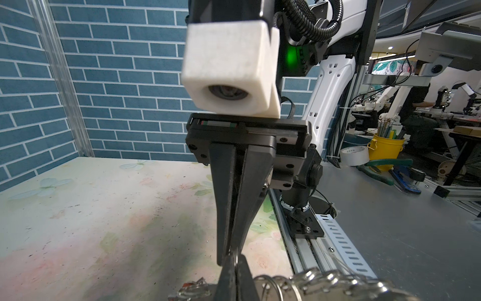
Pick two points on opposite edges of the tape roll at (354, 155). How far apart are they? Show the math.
Actual size ≈ 7.6 cm
Edges: (353, 146), (355, 165)
Size in the image = sqrt((355 - 353)^2 + (165 - 146)^2) = 19 px
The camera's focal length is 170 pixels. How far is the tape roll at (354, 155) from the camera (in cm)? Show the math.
Distance = focal length * actual size / size in the image = 170 * 7.6 / 19 = 68.0 cm
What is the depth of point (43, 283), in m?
0.250
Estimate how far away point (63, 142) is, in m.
0.618
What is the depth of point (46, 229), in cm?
33.9
